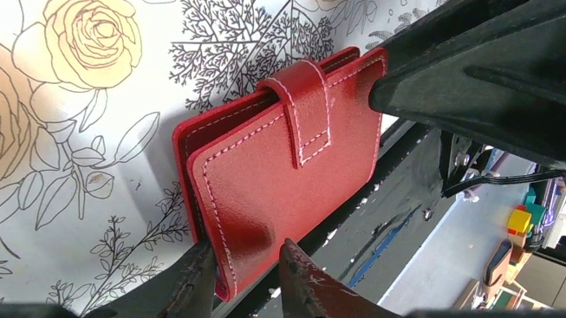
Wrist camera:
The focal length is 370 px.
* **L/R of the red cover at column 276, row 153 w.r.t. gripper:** right
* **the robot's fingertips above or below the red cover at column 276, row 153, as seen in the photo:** below
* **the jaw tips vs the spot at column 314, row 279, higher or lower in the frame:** higher
